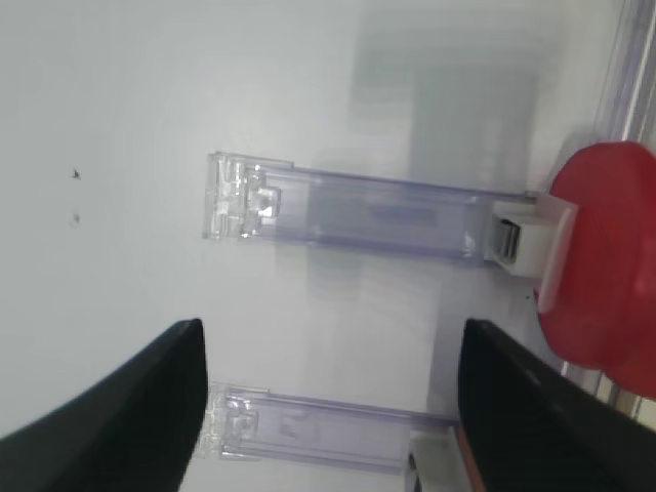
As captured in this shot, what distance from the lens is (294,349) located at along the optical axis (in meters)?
0.25

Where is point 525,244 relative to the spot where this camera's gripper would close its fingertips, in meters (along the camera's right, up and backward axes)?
(0.072, 0.020, -0.067)

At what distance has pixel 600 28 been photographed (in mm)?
207

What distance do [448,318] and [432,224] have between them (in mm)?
47

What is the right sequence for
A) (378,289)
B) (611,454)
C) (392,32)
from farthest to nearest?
(378,289), (392,32), (611,454)

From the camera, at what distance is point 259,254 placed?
0.24 metres

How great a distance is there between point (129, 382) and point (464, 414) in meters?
0.07

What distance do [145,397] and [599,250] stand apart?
14.5cm

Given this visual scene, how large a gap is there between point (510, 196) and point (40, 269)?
0.22 metres

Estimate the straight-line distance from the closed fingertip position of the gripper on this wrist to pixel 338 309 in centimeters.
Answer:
12.2

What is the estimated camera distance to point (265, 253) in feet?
0.78

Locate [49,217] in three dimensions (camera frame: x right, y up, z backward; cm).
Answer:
(-13.1, 0.3, -23.7)

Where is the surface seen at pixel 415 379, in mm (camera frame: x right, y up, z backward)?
(43, -77, -248)

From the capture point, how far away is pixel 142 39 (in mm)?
216

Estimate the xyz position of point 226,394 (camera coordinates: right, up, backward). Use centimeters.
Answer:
(-5.2, -8.6, -25.4)

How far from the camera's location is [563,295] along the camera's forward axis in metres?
0.18

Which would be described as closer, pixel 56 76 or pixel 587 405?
pixel 587 405

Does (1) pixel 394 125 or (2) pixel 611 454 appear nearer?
(2) pixel 611 454

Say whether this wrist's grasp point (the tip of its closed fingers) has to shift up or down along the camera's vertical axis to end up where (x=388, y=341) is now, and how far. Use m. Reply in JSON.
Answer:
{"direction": "down", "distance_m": 0.030}

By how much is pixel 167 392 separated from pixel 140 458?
1.4cm

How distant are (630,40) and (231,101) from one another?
16.9cm

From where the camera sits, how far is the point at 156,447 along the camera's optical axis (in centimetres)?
9.1

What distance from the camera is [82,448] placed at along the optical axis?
0.07m

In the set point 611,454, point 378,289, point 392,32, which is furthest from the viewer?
point 378,289

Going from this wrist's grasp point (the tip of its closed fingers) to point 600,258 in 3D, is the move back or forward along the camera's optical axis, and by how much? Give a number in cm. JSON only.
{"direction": "forward", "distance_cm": 4.4}

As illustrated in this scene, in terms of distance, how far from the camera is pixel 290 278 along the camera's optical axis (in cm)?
23.9

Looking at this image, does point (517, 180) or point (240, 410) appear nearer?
point (517, 180)
